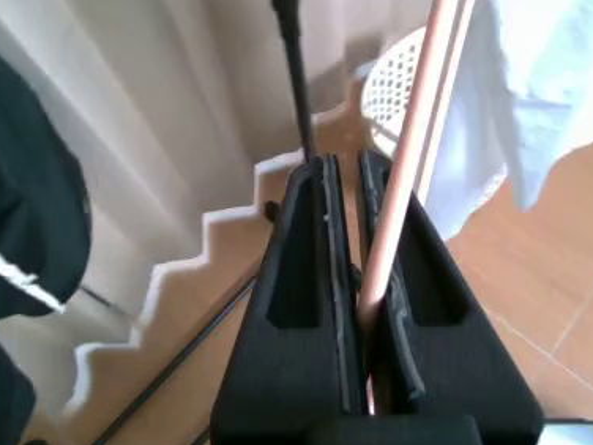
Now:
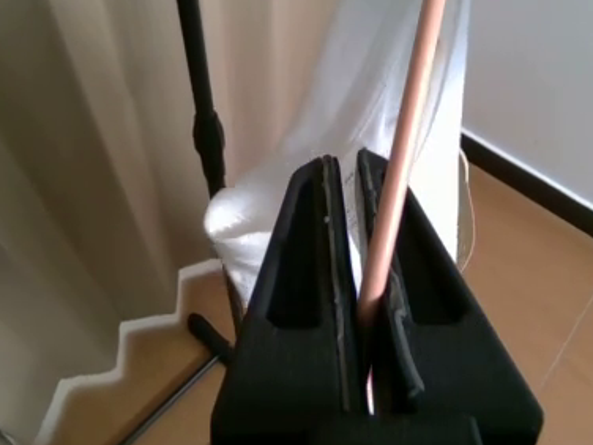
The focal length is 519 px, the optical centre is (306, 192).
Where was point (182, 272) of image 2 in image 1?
[258, 166]
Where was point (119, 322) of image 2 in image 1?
[202, 213]
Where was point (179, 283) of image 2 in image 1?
[255, 177]
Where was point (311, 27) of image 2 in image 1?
out of view
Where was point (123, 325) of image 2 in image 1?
[206, 216]
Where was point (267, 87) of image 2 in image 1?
out of view
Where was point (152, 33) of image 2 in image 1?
out of view
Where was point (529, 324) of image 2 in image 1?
out of view
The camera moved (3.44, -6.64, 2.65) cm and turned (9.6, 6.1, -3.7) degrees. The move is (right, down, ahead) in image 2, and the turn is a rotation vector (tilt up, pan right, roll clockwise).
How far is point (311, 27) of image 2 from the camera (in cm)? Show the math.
Match in image 1: out of view, so can't triangulate
Depth by eye ~ 110.9 cm
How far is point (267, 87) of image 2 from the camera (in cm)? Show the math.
Match in image 1: out of view, so can't triangulate
Depth by eye ~ 112.5 cm
